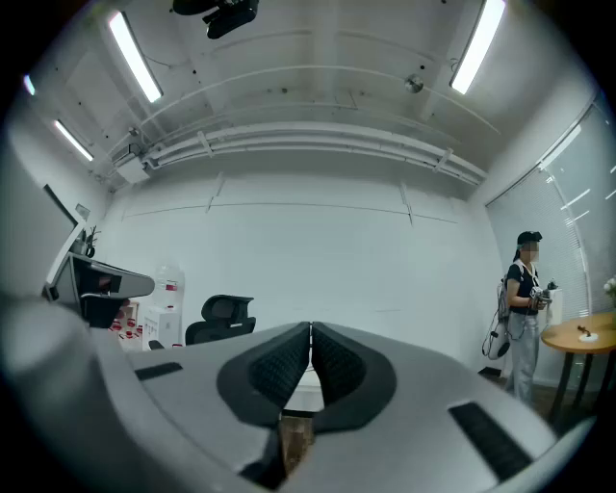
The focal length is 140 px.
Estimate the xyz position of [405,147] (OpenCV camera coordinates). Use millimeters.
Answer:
(1147, -1227, 1352)

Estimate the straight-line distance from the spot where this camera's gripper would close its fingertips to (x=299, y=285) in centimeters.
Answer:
124.4

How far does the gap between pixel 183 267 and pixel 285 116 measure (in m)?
2.218

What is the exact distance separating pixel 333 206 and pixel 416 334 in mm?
1615

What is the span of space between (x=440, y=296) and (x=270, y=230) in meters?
2.002

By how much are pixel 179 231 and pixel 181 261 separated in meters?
0.437

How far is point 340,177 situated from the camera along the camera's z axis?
1.769 m

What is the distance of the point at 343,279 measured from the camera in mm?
1330

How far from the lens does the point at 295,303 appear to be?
125.9cm

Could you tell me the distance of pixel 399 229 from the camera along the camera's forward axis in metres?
1.509

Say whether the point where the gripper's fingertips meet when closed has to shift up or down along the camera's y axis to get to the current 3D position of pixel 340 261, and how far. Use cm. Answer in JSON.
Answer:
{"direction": "down", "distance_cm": 6.4}

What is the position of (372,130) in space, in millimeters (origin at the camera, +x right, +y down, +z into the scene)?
(662, -1263, 1214)

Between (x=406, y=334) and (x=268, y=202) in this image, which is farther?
(x=268, y=202)

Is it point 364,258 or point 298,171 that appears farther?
point 298,171

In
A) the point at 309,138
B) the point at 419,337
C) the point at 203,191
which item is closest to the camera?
the point at 419,337

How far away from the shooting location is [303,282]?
52.13 inches

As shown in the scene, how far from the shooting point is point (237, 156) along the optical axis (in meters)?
1.951

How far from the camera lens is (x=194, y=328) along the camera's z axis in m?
0.533

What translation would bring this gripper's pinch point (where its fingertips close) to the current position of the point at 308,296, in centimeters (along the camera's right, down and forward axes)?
(-1.1, 37.1, 117.6)

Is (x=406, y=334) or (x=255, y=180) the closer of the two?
(x=406, y=334)

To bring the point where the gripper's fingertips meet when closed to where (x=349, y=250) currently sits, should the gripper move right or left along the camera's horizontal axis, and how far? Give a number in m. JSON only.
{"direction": "right", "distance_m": 0.402}

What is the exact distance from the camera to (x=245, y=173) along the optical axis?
5.929 feet

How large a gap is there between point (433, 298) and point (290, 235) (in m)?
1.692

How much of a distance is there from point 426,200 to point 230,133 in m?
2.663

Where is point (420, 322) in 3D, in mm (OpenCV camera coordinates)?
(1102, 730, 1165)

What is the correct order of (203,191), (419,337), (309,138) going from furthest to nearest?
(203,191)
(309,138)
(419,337)

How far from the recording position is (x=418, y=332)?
1128 mm
